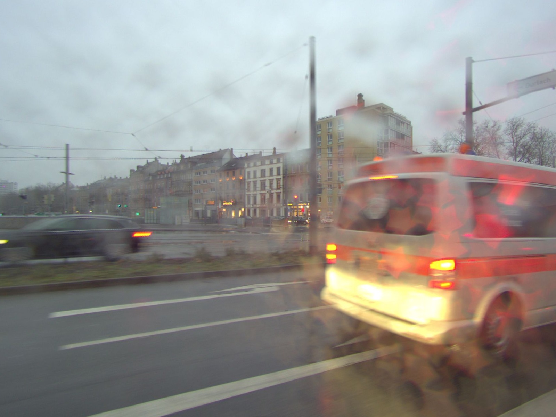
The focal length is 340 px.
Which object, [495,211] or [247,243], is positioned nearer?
[495,211]

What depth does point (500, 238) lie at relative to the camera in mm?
3536

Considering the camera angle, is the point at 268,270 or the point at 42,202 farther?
the point at 42,202

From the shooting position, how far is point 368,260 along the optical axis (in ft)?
12.6

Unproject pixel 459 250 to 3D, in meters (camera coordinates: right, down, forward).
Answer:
(1.69, 0.37, 3.27)

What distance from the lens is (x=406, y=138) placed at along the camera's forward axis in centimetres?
1425

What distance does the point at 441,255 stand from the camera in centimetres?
322

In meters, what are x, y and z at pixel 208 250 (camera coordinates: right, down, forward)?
(-2.21, 1.27, 10.76)

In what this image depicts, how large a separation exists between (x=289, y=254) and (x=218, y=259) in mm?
2621

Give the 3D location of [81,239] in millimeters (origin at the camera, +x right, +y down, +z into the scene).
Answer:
(-5966, 894, 10143)

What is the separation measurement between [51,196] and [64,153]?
4.45m

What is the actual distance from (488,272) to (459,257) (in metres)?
0.41

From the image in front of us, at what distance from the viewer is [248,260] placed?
931 centimetres

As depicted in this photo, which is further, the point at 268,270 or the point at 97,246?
the point at 97,246

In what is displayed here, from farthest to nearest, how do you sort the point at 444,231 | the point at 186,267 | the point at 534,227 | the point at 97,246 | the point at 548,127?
the point at 548,127, the point at 97,246, the point at 186,267, the point at 534,227, the point at 444,231

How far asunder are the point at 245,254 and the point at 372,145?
64992 mm

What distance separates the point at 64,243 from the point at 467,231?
10.4 meters

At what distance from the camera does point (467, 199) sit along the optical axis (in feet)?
11.6

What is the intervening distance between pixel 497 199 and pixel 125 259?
29.8ft

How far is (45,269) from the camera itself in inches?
306

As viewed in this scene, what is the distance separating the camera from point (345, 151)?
74.8 metres

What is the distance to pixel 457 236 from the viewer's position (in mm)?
3302

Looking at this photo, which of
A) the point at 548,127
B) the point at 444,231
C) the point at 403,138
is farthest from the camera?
the point at 403,138
